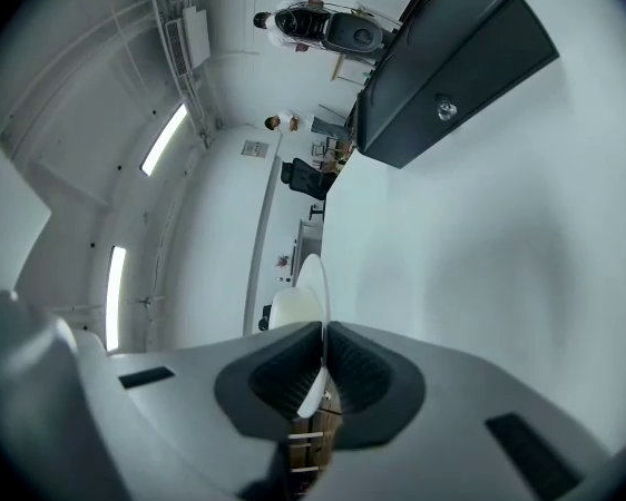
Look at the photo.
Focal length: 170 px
Find which of pixel (458, 196) and pixel (247, 196) lies farther from the camera.
pixel (247, 196)

How much farther off is pixel (424, 263) than pixel (448, 197) in cm? A rough figure will do. Digits only.
3

What's the range from the camera to pixel (174, 280) in cm? A rough figure will do. Digits only.
253

Camera-to-pixel (336, 213) range in cm? A rough figure will do. Digits only.
54

